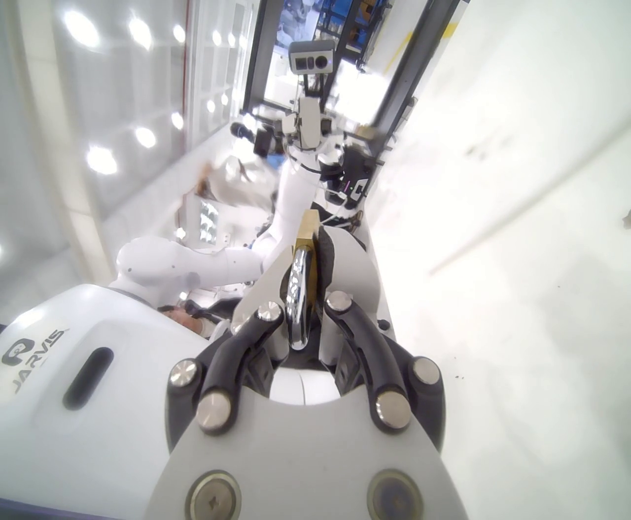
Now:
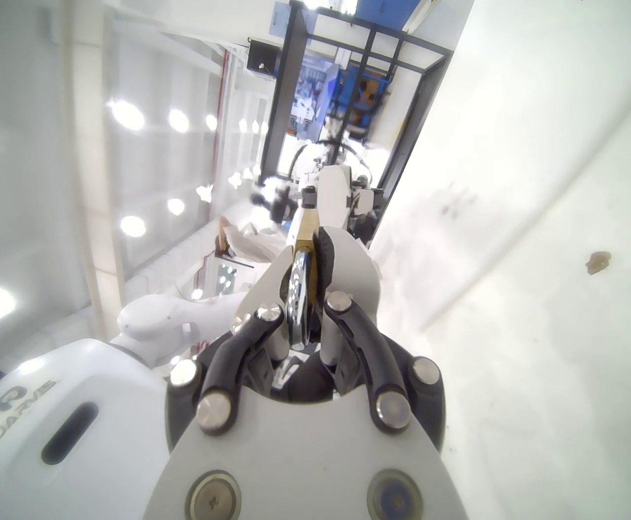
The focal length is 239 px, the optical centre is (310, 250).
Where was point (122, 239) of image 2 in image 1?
[92, 176]
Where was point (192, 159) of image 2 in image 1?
[160, 81]
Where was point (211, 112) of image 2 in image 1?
[178, 20]
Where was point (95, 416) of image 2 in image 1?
[111, 359]
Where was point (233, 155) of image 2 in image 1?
[207, 75]
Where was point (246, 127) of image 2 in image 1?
[221, 40]
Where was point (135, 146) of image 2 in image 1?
[92, 65]
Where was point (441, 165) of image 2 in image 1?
[468, 97]
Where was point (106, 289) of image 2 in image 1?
[84, 230]
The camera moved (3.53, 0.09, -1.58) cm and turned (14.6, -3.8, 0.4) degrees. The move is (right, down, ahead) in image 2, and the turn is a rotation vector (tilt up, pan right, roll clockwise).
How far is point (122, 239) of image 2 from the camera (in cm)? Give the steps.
In image 1: (92, 176)
Lens distortion: too large to triangulate
Depth by eye: about 379.6 cm
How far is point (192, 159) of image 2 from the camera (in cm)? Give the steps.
In image 1: (160, 81)
Lens distortion: too large to triangulate
Depth by eye: about 467.8 cm
